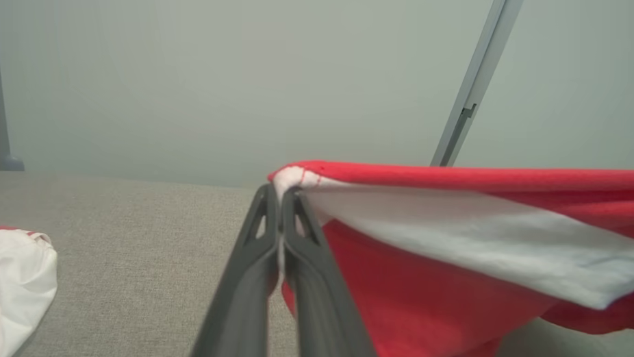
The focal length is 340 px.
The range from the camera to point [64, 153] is 26 in.
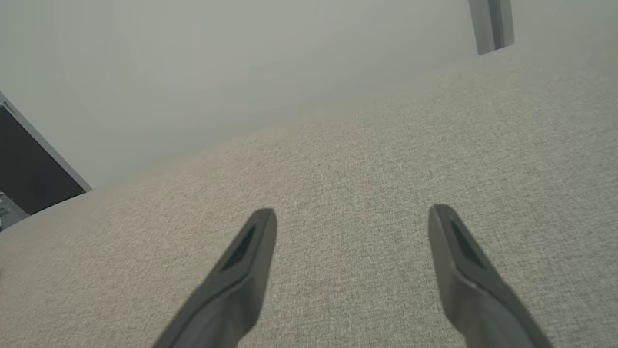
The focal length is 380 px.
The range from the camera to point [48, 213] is 24 in.
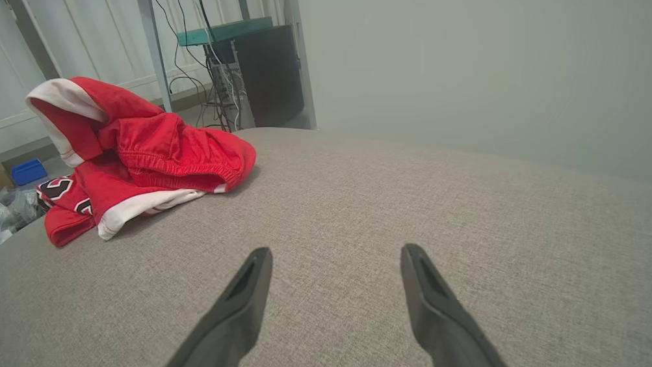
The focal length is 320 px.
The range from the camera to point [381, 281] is 8 in.
